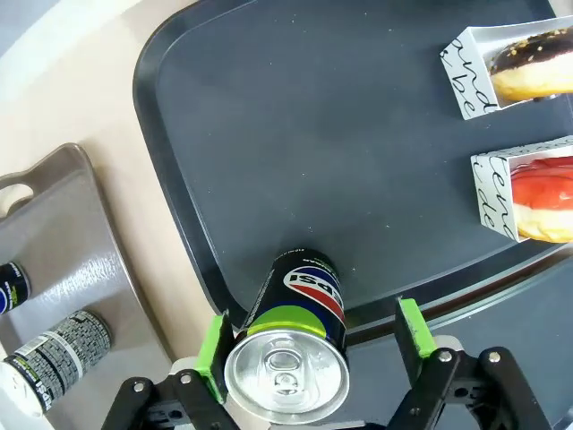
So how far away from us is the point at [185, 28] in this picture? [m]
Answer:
0.206 meters.
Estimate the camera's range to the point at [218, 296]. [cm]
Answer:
23.7 centimeters.
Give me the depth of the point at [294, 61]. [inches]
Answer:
8.0 inches.
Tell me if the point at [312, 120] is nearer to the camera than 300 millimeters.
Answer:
Yep.
